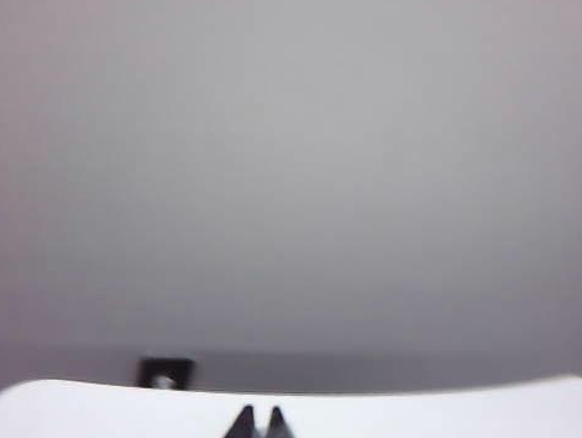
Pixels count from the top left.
**Find the distance between the point at [92, 374] and the camera. A rough figure will do.**
0.95 m

**Give the depth of the point at [151, 181] relative to the camera. A rough figure will do.**
0.78 m

**From where the camera is, is the point at [247, 209] the more distant one compared to the point at [153, 8]? True or false?**
True

**In terms of depth, which comes first from the camera: the point at [524, 240] or the point at [289, 207]?**
The point at [289, 207]

**Where along the depth axis is the point at [442, 208], counting from the camera? A rough figure will do.**
0.91 m

